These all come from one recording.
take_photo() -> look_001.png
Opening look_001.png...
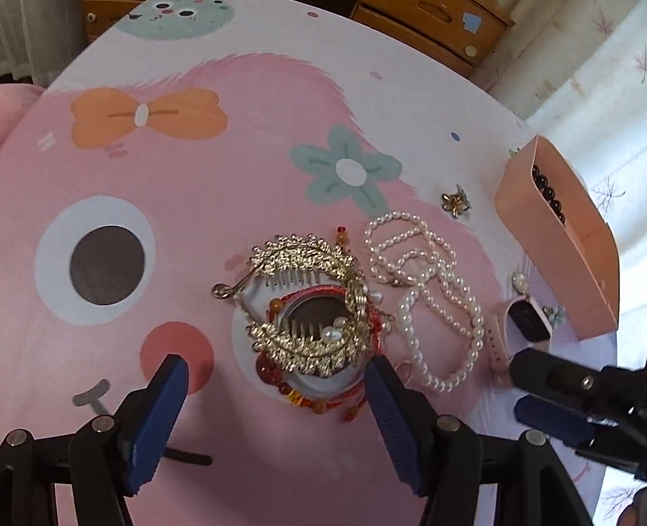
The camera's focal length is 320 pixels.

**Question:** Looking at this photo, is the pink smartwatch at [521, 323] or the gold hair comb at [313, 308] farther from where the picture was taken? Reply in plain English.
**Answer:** Checking the pink smartwatch at [521, 323] against the gold hair comb at [313, 308], the farther from the camera turns out to be the pink smartwatch.

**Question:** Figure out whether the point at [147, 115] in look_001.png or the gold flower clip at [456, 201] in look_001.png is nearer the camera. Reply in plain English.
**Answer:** Between the gold flower clip at [456, 201] in look_001.png and the point at [147, 115] in look_001.png, the lens is nearest to the point at [147, 115] in look_001.png.

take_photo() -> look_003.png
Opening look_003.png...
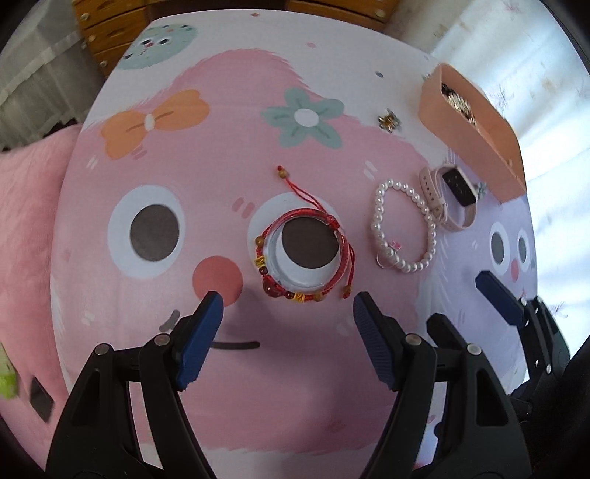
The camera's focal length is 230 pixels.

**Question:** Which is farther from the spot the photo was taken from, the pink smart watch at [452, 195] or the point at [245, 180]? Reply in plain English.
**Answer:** In terms of distance to the camera, between the pink smart watch at [452, 195] and the point at [245, 180] the larger belongs to the pink smart watch at [452, 195].

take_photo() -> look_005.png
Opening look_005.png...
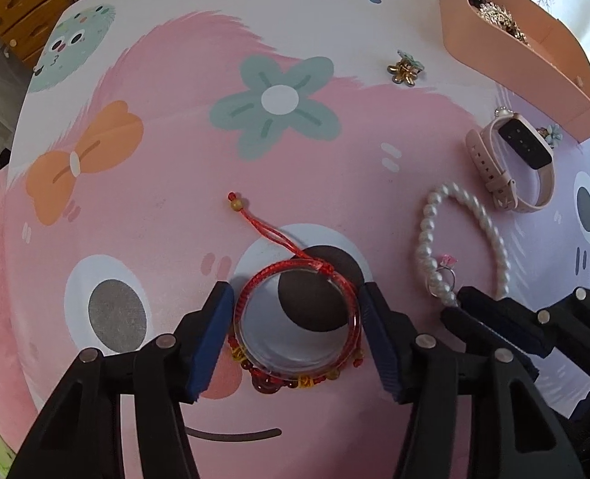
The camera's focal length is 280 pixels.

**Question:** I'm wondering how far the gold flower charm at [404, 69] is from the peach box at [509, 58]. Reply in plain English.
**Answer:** The peach box at [509, 58] and the gold flower charm at [404, 69] sit about 92 mm from each other.

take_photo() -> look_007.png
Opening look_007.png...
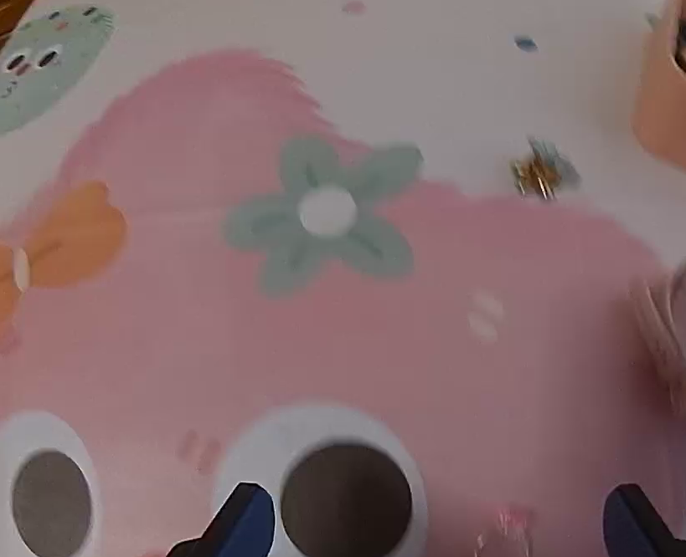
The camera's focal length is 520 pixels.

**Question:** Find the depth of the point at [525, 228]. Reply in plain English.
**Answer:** The z-distance from the camera to the point at [525, 228] is 185 mm.

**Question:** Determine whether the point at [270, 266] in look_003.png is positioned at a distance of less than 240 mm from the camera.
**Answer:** Yes.

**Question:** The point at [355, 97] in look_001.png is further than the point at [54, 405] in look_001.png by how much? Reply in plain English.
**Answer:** The extra depth of the point at [355, 97] in look_001.png over the point at [54, 405] in look_001.png is 138 mm.

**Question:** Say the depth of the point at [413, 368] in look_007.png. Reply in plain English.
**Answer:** The camera sees the point at [413, 368] in look_007.png at a depth of 166 mm.

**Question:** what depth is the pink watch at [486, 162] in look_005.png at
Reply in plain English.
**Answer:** Measured from the camera, the pink watch at [486, 162] in look_005.png is 132 mm away.

